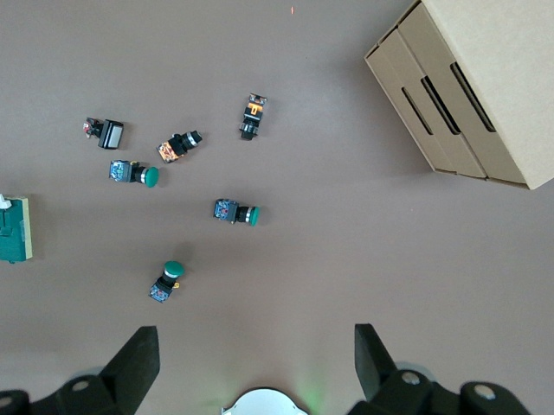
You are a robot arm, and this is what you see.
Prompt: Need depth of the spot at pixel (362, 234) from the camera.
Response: About 64.4 centimetres.

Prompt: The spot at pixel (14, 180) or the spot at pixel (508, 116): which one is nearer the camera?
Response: The spot at pixel (508, 116).

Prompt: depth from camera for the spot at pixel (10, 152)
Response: About 62.1 centimetres.

